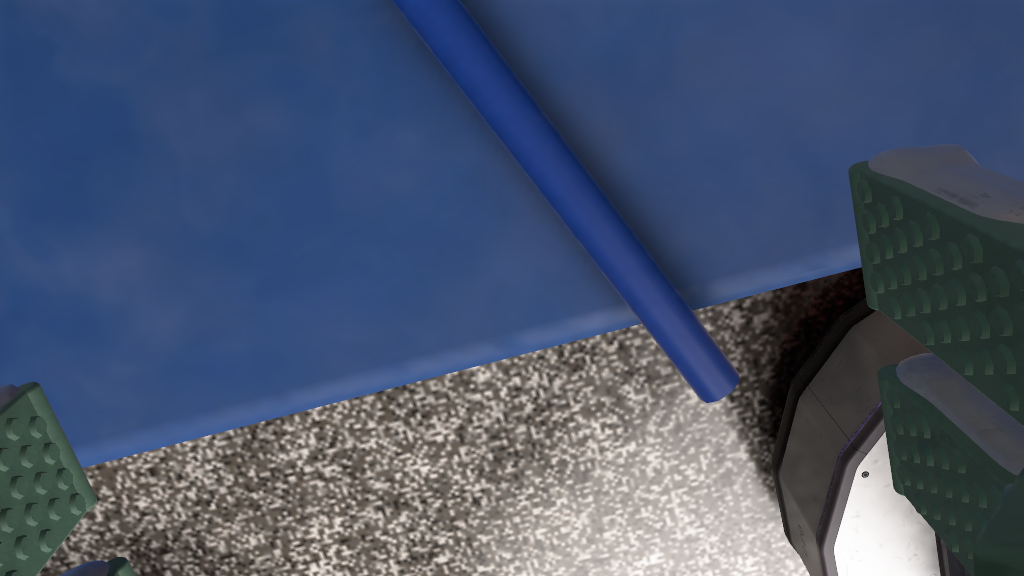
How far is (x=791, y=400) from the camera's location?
1.180 metres

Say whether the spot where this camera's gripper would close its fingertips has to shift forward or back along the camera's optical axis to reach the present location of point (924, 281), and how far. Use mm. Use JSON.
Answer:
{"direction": "back", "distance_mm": 26}

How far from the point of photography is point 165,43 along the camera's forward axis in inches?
10.69

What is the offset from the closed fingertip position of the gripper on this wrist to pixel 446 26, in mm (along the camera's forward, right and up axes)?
(129, -15, 97)

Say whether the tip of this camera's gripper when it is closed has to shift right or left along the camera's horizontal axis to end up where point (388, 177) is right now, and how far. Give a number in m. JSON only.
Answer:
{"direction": "left", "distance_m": 0.036}

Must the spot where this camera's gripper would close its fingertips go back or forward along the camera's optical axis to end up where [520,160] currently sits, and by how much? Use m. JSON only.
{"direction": "forward", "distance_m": 0.146}

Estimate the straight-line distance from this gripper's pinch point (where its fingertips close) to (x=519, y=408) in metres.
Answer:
1.147

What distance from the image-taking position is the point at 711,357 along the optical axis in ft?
0.967

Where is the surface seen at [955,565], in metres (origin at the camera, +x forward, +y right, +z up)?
(1.016, 0.508, -0.318)

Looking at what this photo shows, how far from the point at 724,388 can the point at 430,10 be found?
0.154 metres

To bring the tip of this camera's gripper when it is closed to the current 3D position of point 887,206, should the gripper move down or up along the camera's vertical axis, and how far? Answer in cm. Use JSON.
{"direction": "up", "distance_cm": 3.1}

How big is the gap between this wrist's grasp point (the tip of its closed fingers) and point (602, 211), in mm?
160

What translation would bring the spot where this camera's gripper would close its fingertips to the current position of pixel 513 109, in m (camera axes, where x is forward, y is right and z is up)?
(0.138, 0.005, 0.074)

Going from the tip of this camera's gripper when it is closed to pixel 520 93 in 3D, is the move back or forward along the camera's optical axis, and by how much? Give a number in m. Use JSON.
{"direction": "forward", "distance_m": 0.139}

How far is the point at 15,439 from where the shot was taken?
11.5 cm

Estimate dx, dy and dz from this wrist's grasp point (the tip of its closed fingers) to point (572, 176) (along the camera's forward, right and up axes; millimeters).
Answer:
(146, 23, 55)

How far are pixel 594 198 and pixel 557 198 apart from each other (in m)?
0.012

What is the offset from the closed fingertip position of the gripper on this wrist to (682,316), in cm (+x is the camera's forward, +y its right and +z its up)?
(16.3, 6.0, 1.2)

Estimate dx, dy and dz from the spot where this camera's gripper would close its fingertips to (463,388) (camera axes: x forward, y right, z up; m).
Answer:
(1.124, -0.064, -0.121)
